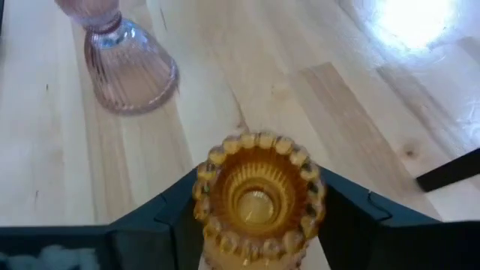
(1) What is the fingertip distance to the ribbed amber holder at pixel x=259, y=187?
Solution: 22 millimeters
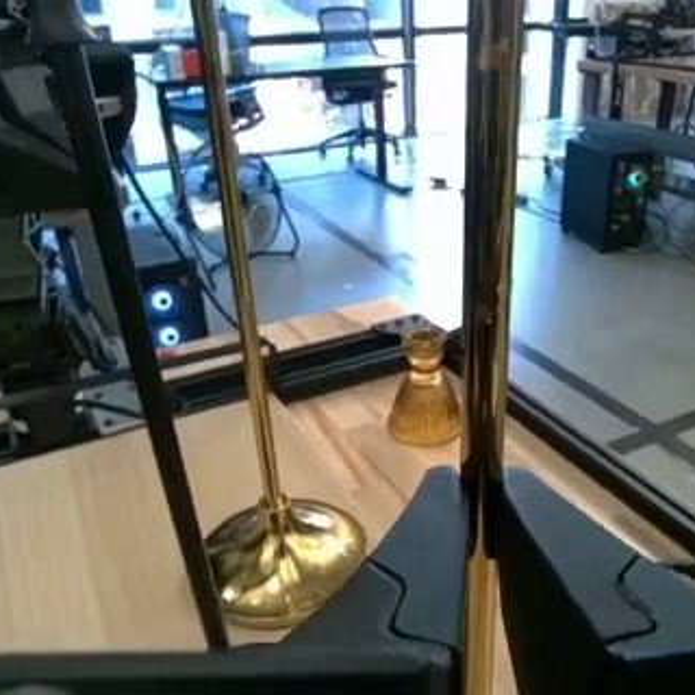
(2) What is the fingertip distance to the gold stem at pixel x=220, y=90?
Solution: 148 millimeters
